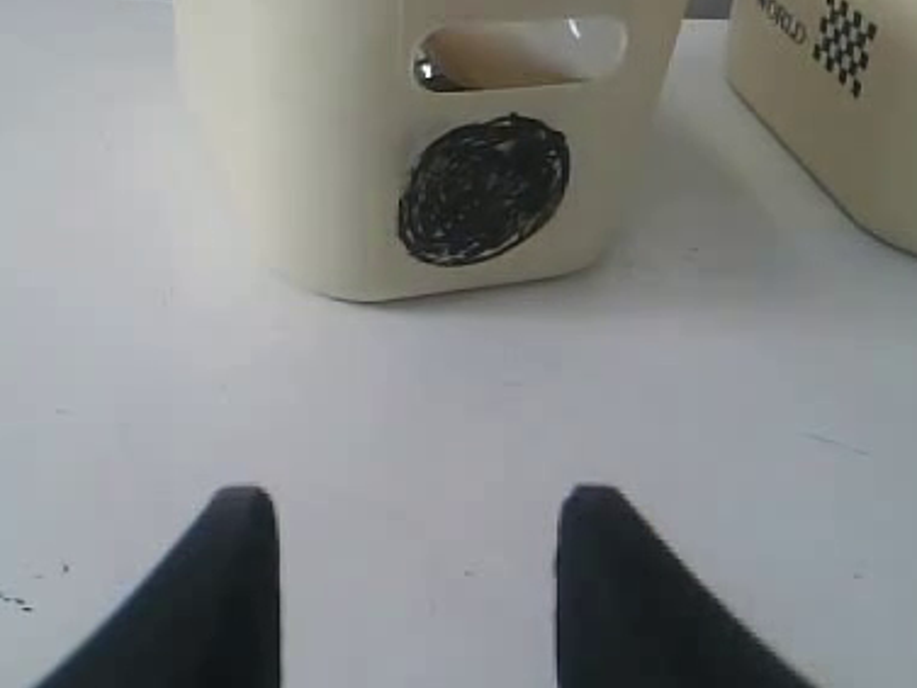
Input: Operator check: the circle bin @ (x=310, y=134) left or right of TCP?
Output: left
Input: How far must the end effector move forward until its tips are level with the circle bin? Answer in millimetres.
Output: 296
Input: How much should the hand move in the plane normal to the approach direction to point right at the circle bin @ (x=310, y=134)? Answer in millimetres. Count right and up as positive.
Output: [-33, -34]
